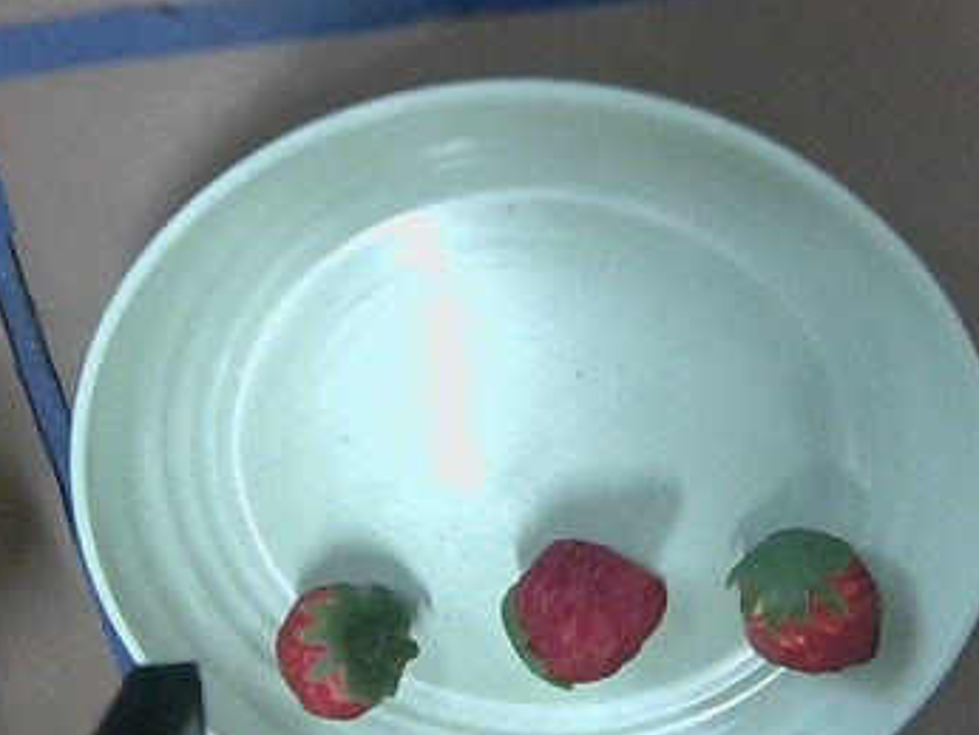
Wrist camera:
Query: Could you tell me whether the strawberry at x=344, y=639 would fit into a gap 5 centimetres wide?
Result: yes
